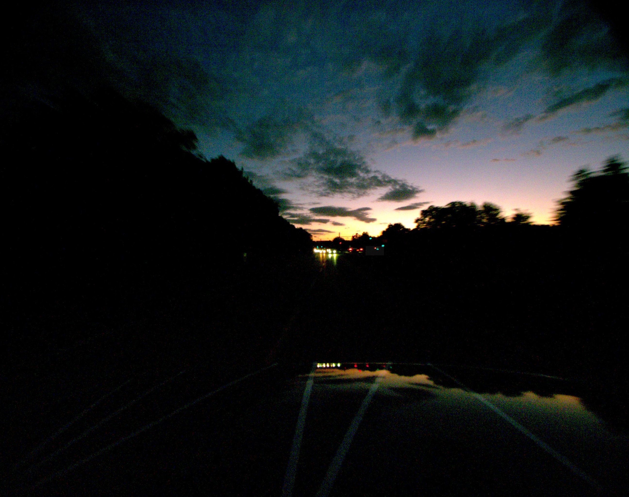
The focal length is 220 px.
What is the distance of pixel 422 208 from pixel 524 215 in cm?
2119

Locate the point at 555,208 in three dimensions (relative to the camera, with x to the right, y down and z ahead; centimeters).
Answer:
(3553, -628, 3270)

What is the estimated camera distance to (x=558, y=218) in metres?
31.6

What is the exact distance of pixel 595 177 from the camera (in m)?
23.8

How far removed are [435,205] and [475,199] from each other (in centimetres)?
844

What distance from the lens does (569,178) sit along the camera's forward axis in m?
26.0

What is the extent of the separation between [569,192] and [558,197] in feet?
13.2

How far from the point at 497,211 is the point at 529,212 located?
17.3 ft

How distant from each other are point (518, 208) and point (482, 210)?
751 centimetres

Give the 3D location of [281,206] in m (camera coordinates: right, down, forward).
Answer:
(-9.92, -12.63, 63.23)

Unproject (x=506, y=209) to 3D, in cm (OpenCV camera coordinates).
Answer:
(3873, -843, 4483)

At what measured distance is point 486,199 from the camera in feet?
160

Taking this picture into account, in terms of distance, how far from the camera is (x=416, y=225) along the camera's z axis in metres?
59.6

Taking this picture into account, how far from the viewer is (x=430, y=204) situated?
60.0 metres

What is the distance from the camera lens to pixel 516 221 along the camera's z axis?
4209 centimetres

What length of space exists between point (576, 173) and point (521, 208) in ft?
60.5

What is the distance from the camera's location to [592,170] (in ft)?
81.5

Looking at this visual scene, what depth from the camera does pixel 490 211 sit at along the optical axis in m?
47.1
